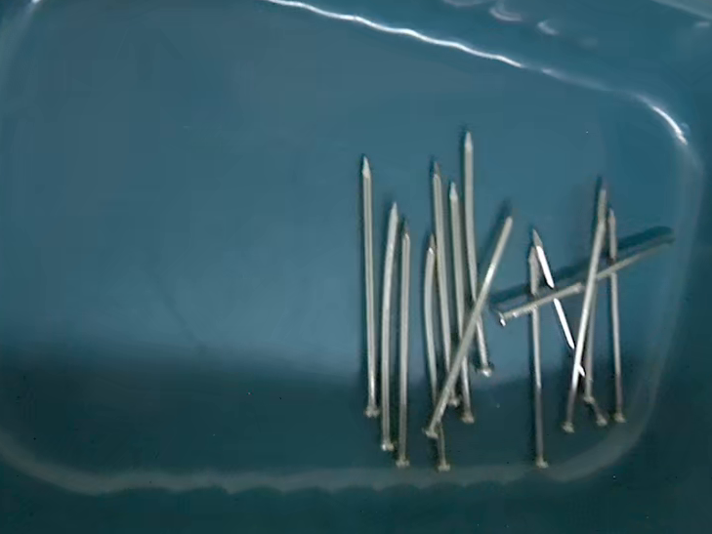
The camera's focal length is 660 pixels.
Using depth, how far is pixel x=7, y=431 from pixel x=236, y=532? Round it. about 6 cm
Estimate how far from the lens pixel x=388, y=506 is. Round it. about 21 cm
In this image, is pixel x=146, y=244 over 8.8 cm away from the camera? yes
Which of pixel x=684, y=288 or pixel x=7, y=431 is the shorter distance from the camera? pixel x=7, y=431
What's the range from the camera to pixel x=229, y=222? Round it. about 19 cm
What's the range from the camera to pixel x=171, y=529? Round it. about 19 cm
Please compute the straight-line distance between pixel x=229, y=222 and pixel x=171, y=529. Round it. about 8 cm
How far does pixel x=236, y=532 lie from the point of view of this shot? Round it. about 19 cm
